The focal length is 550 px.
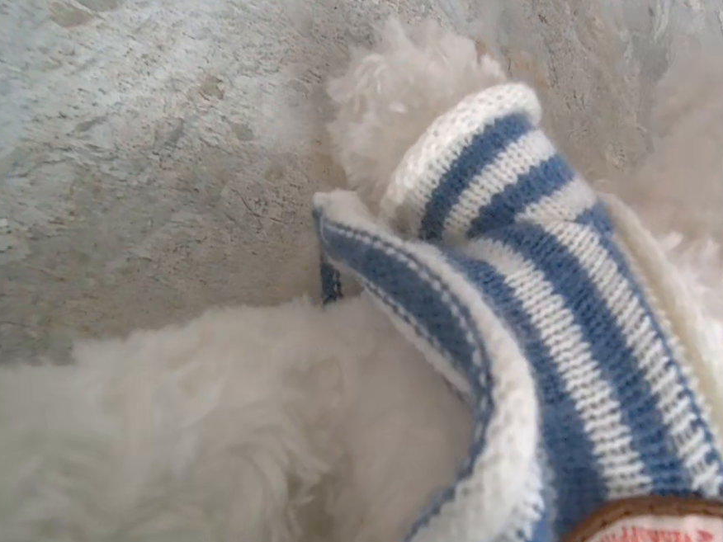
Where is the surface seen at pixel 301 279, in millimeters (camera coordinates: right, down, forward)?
(-17, 3, 168)

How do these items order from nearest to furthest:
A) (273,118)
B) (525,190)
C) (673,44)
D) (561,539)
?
1. (561,539)
2. (525,190)
3. (273,118)
4. (673,44)

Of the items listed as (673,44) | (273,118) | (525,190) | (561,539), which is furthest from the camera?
(673,44)

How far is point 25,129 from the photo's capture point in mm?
143

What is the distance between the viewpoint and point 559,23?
0.239 metres

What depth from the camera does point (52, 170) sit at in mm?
144

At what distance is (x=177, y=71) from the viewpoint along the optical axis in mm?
160

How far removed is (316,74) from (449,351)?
115mm

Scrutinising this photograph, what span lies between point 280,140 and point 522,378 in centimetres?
11.4

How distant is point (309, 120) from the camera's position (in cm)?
17.6

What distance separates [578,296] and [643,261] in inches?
0.56

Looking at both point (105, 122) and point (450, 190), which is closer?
point (450, 190)

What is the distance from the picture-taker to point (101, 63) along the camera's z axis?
15.2 cm

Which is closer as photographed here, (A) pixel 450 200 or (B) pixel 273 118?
(A) pixel 450 200

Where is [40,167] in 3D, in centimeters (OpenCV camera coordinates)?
(-7.3, -2.2, 14.3)

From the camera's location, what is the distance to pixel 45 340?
13.8 centimetres

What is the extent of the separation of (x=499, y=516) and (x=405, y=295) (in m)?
0.040

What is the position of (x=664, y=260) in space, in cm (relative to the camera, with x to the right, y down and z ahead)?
(5.5, -0.2, 9.4)

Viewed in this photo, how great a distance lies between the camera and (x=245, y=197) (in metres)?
0.163

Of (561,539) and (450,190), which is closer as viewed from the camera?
(561,539)

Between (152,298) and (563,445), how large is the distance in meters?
0.109

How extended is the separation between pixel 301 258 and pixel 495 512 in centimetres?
10.7

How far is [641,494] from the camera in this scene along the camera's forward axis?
7.8 centimetres
